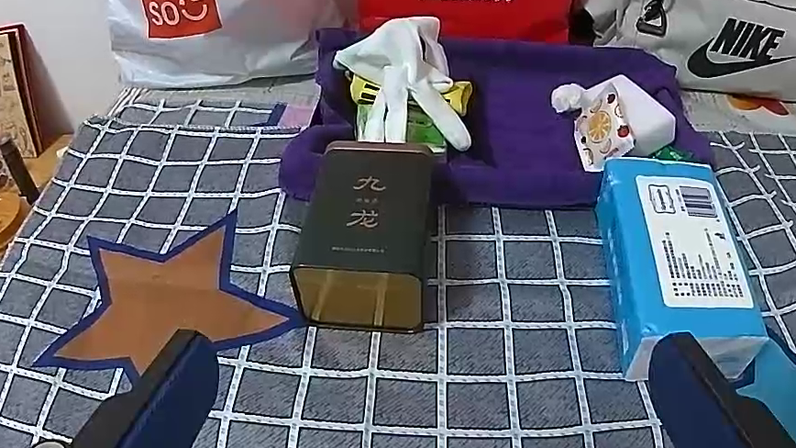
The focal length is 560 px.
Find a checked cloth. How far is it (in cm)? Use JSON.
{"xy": [425, 426], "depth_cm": 30.7}
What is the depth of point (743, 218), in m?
0.437
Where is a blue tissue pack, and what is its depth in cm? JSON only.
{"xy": [687, 256], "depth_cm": 33.4}
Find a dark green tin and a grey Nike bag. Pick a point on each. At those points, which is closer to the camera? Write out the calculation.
Dark green tin: at (363, 242), depth ≈ 33.3 cm
Grey Nike bag: at (719, 13), depth ≈ 53.3 cm
Compare the depths: 33.3 < 53.3
Answer: dark green tin
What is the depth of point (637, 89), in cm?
48.3
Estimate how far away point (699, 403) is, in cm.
8.8
